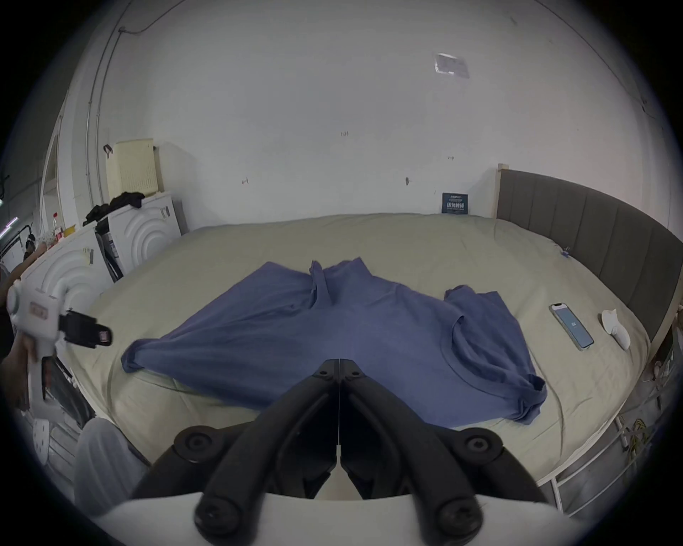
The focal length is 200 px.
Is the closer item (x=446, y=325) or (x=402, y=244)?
(x=446, y=325)

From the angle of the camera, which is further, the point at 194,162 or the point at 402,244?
the point at 194,162

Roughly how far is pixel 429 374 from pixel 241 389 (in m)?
0.254

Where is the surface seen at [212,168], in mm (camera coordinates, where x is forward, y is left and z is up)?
(1051, 855, 700)

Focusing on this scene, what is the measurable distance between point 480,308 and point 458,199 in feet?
3.276

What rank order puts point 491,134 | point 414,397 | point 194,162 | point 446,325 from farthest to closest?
point 194,162
point 491,134
point 446,325
point 414,397

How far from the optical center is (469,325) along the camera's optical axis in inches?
11.19

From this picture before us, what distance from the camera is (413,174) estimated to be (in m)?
1.008

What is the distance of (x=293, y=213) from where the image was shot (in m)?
1.173

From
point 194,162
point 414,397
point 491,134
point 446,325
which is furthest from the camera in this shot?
point 194,162

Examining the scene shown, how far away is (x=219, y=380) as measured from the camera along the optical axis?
0.752ft

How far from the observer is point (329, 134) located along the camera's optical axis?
3.082 ft

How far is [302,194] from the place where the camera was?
1.115 m

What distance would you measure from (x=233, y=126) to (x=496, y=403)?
1.568 m

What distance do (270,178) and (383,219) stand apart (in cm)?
71.0

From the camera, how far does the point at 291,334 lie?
0.314 m

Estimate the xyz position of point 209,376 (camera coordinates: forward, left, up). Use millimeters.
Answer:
(232, 194, -152)

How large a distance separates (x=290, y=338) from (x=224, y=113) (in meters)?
1.404

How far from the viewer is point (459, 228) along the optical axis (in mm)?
751

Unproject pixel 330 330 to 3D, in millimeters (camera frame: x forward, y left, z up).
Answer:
(317, 17, -92)

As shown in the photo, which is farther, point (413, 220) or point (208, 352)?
point (413, 220)

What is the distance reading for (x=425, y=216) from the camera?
951mm

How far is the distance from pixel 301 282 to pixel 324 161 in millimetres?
859
